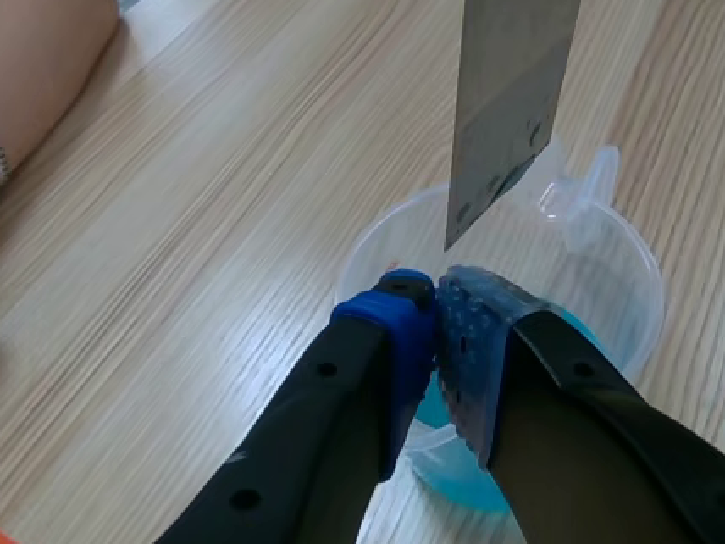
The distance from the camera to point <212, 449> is 27 cm.
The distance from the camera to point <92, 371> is 31 cm.
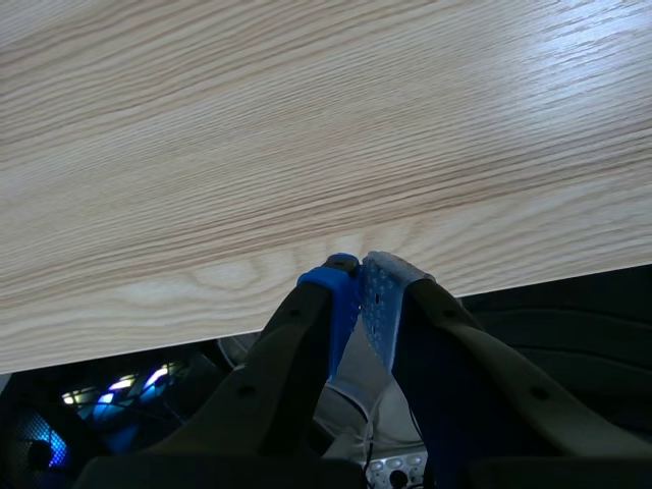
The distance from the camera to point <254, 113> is 19 cm.
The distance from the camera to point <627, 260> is 15 cm.
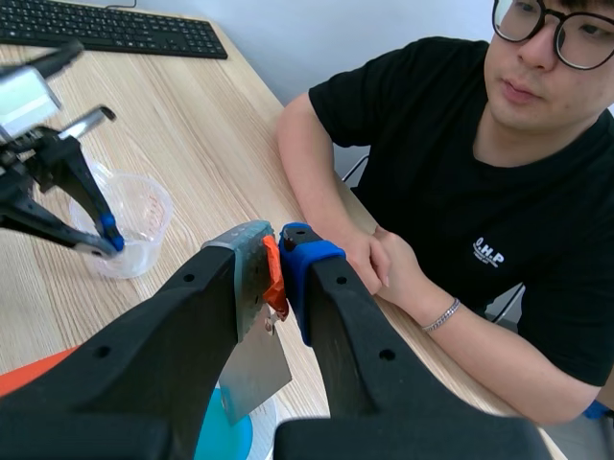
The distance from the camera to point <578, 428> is 150 cm.
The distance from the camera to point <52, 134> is 28 cm.
